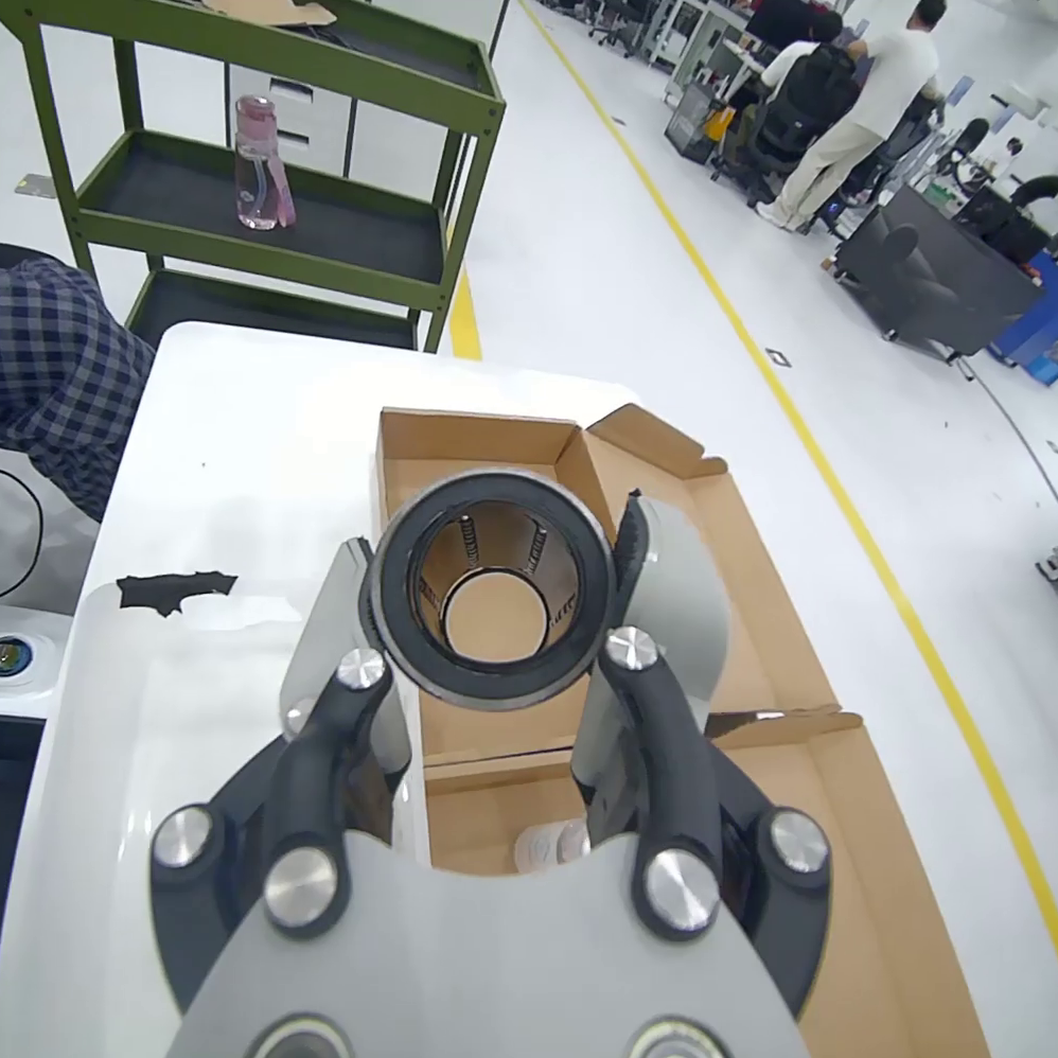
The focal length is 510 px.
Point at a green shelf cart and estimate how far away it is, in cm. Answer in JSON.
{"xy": [362, 229], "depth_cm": 103.9}
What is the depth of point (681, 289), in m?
2.177
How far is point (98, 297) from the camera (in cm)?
51.5
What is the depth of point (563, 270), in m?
1.969
